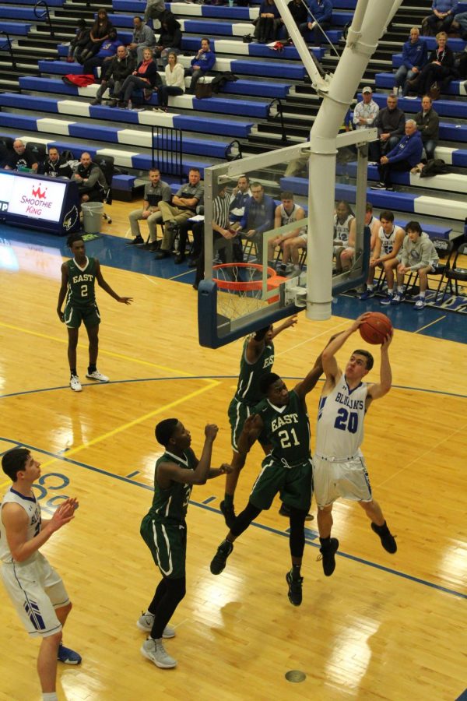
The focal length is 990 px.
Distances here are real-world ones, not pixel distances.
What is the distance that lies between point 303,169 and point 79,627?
3.38 meters

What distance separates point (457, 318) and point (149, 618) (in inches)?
288

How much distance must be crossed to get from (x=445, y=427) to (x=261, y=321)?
11.9 ft

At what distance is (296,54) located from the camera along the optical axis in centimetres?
1919

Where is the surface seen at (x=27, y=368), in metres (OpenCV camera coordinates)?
(-2.30, 0.20, 11.02)

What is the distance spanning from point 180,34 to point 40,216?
623 centimetres

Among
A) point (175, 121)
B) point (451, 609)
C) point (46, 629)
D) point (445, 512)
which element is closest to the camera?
point (46, 629)

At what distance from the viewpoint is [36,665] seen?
243 inches

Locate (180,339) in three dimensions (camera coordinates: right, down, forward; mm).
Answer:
(-646, -137, 11930)

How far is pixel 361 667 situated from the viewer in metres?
6.14

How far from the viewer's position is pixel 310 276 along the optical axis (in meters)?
6.70

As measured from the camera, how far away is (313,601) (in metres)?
6.84

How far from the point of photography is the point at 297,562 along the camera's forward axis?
667 cm

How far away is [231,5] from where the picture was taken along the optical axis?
2162 centimetres

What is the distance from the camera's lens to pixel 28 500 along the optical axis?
18.4 ft

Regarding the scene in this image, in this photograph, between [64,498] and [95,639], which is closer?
[95,639]

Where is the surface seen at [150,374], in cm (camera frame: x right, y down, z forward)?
(-91, 26, 1086)

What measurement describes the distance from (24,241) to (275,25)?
7.22 m

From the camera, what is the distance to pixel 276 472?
661 cm

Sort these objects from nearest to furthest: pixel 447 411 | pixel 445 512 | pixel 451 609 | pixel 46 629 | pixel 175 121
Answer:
pixel 46 629
pixel 451 609
pixel 445 512
pixel 447 411
pixel 175 121

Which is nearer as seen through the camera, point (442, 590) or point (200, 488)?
point (442, 590)

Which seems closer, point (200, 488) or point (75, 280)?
point (200, 488)

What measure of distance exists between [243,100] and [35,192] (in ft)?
16.5
